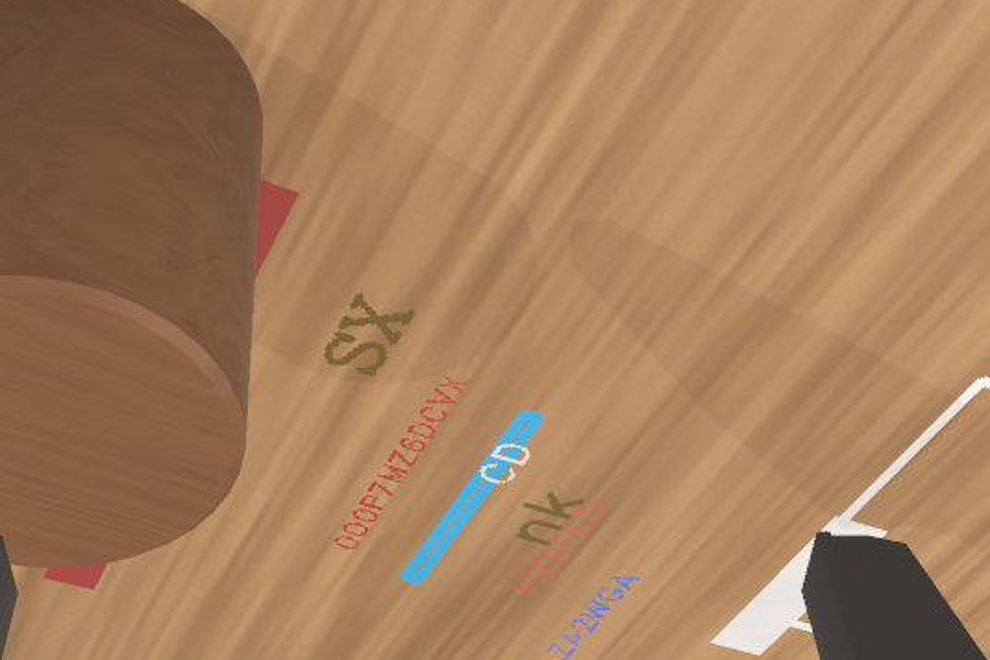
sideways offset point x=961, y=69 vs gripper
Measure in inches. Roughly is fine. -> right by 3 inches
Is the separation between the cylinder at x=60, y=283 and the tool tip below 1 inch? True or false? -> false
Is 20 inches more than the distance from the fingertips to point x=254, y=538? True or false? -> true
